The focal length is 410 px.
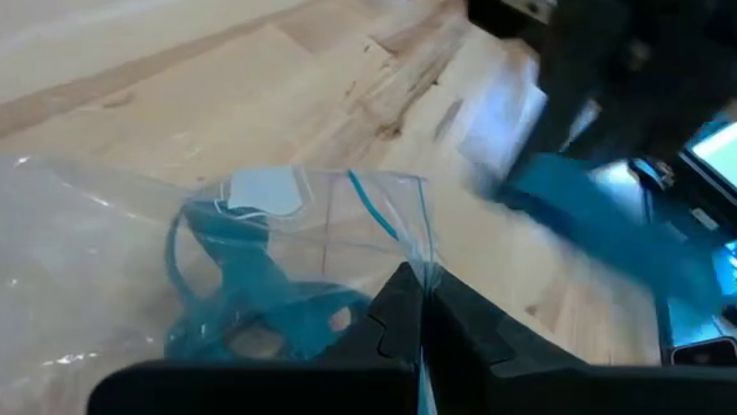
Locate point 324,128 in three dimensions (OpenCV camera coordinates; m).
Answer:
(-0.030, -0.053, 0.279)

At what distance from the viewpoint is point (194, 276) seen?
0.594 feet

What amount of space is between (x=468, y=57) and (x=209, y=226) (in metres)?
0.38

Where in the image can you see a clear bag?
[114,259]

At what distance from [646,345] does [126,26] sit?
17.17 inches

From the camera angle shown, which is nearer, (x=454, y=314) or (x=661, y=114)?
(x=454, y=314)

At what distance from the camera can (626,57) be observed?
147mm

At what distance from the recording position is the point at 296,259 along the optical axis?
8.23 inches

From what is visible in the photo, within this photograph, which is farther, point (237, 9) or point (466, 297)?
point (237, 9)

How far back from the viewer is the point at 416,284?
0.09 m

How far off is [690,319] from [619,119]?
1.155 ft

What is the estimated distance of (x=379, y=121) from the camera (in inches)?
12.43

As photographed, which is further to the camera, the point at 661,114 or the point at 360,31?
the point at 360,31

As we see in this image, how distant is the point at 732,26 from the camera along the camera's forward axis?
14.0 cm

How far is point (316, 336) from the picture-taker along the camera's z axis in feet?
0.62

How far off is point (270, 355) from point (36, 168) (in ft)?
0.42

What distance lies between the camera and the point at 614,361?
0.29 metres

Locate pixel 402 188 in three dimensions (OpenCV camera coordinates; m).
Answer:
(0.023, -0.013, 0.282)
